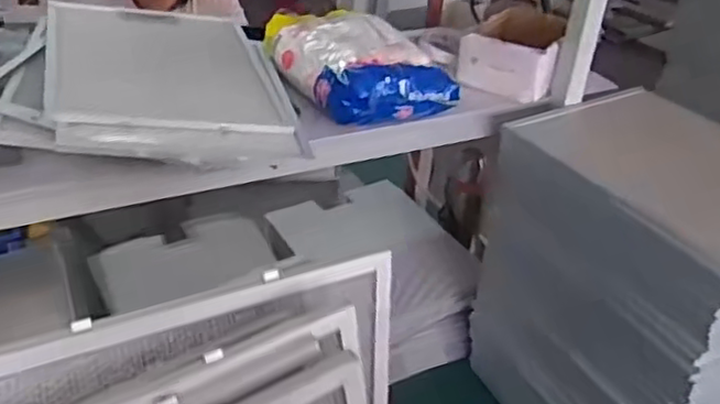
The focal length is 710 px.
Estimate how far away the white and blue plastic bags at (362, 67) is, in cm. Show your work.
Opposite edges: (266, 28), (459, 98)
Real span ~ 28.8 cm
Apparent span = sqrt((459 - 266)**2 + (98 - 28)**2) = 205 px
Distance from the camera = focal length * real span / apparent span = 710 * 28.8 / 205 = 99.7 cm
